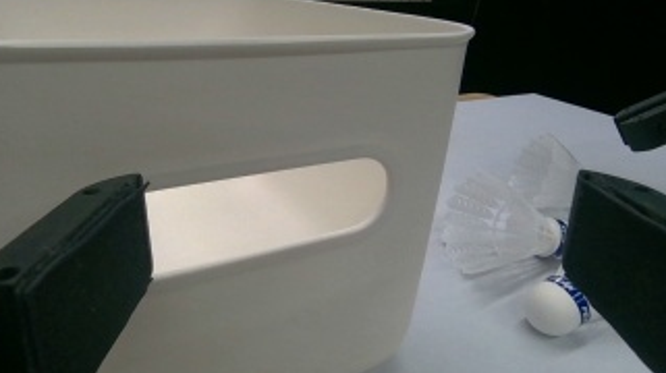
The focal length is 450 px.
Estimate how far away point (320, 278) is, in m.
0.156
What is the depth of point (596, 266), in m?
0.086
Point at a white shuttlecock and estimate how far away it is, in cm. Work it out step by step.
Location: (496, 245)
Endpoints: (489, 174), (509, 261)
Span in the image = √((509 - 489)² + (261 - 174)²) = 89 px
True span ≈ 5.7 cm
Depth = focal length × true span / span in the image = 450 × 5.7 / 89 = 28.8 cm
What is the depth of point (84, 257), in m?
0.069
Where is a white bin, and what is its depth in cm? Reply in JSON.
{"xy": [48, 88], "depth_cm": 9.4}
